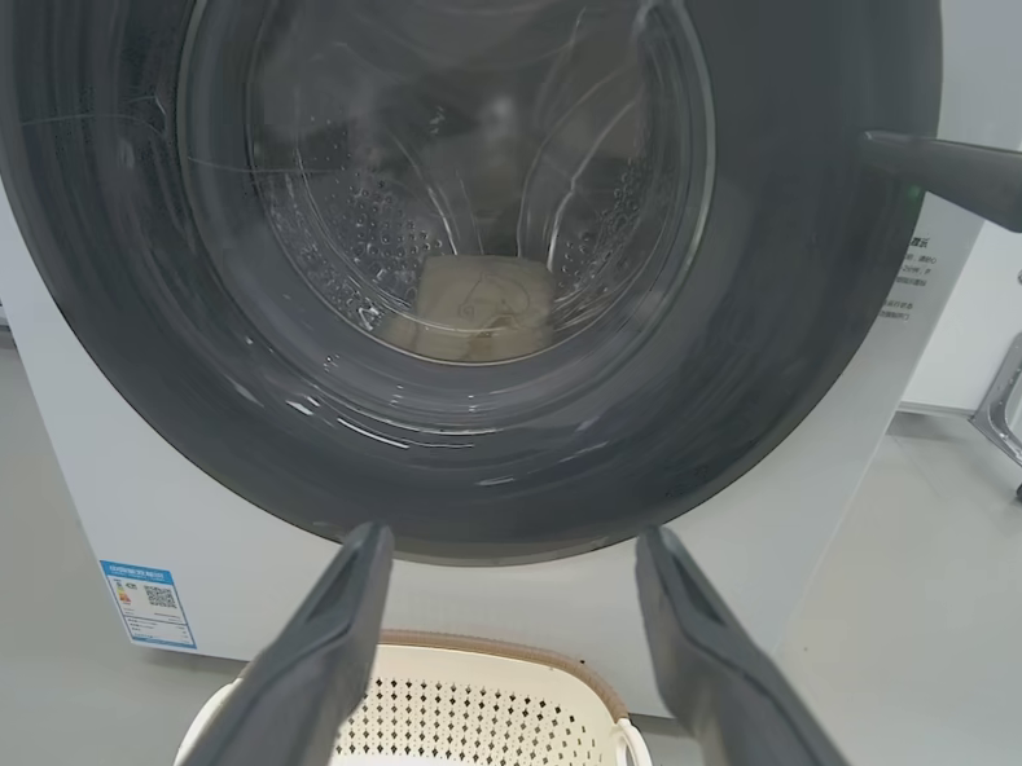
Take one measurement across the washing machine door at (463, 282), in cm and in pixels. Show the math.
Real span ≈ 44.6 cm
Opposite edges: (45, 282), (893, 282)
Span in the image = 893 - 45 = 848 px
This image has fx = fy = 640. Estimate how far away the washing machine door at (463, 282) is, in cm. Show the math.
Distance = focal length * real span / span in the image = 640 * 44.6 / 848 = 33.7 cm
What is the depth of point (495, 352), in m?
0.46
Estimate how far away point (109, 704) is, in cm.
58.2
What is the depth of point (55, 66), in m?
0.30
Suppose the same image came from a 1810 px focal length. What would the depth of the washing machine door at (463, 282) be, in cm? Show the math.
Distance = focal length * real span / span in the image = 1810 * 44.6 / 848 = 95.2 cm
